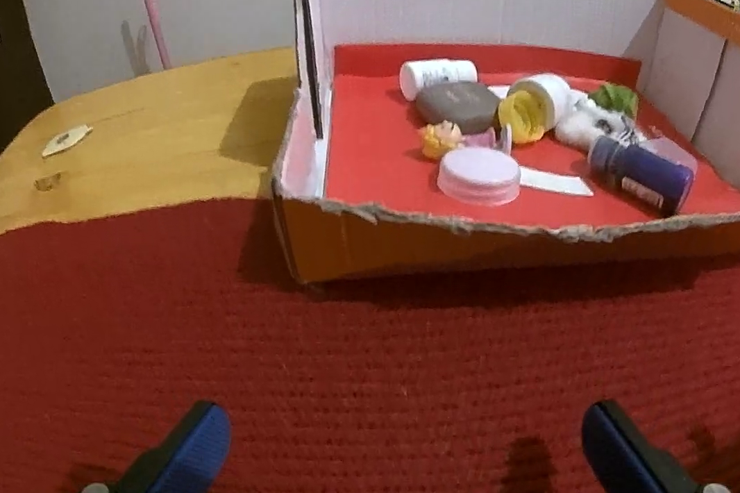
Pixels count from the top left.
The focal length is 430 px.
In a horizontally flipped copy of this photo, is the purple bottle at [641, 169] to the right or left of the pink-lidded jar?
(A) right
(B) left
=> B
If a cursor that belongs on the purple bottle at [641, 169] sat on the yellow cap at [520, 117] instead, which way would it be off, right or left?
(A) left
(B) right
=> A
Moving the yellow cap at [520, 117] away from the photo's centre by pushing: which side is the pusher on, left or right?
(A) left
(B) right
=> A
